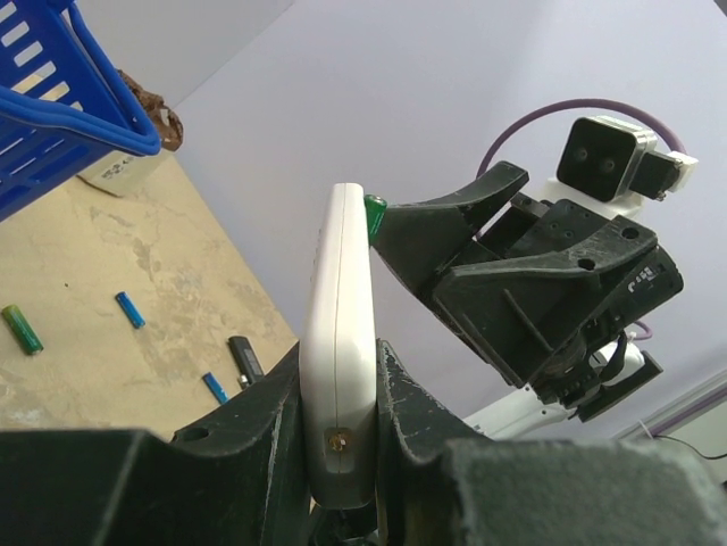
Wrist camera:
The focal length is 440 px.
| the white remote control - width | 1.6 centimetres. |
